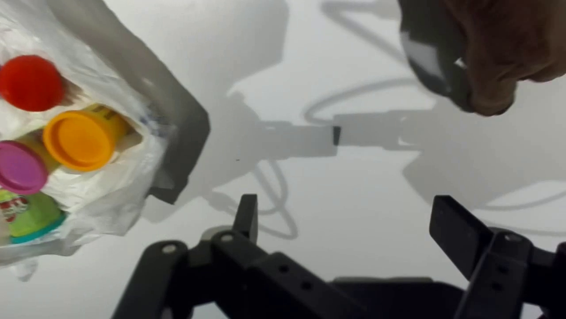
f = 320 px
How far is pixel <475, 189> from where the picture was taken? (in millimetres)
320 millimetres.

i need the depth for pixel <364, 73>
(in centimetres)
27.0 centimetres.

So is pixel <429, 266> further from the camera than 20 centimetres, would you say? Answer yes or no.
Yes.

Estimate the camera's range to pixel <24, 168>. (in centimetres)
27.6 centimetres.

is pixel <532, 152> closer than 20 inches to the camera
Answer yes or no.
Yes.

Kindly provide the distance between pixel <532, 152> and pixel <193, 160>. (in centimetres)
31.8 centimetres.

